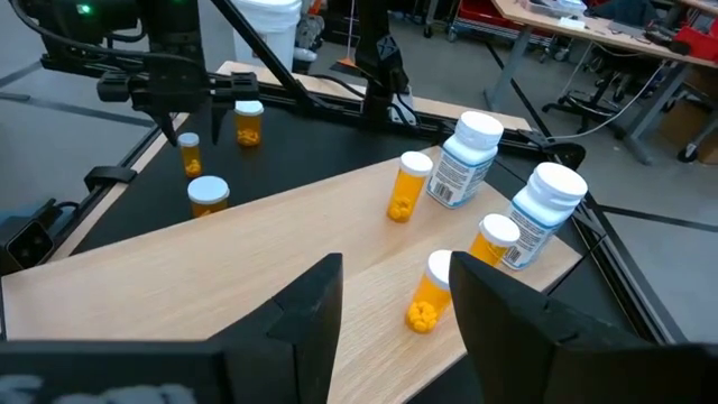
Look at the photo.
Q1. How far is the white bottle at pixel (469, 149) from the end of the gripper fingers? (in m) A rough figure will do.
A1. 0.23 meters

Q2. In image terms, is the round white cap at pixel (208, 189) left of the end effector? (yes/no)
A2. yes

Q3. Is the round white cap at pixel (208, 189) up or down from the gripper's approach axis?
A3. down

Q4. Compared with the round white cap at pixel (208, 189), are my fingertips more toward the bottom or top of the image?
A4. bottom

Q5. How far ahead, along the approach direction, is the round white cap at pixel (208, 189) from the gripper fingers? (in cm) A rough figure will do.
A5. 31 centimeters

